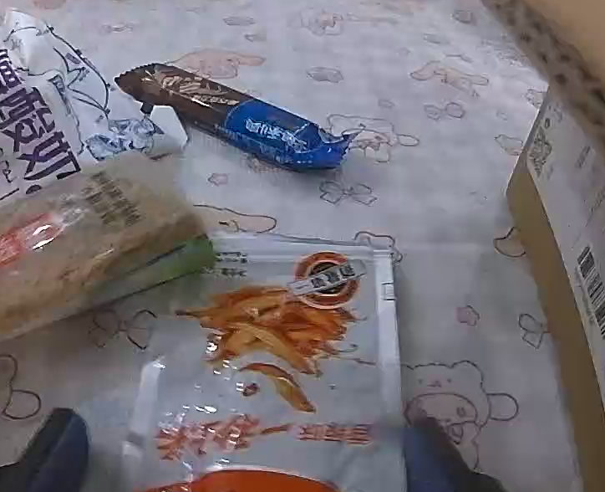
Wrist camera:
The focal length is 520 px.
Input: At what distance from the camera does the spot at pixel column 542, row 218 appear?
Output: About 163 millimeters
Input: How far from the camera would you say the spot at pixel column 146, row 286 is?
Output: About 142 millimeters
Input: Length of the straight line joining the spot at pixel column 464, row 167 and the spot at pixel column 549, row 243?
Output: About 66 millimeters
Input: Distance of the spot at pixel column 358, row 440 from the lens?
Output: About 119 millimeters
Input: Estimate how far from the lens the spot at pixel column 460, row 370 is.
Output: About 142 millimeters
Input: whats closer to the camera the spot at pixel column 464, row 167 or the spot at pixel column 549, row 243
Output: The spot at pixel column 549, row 243
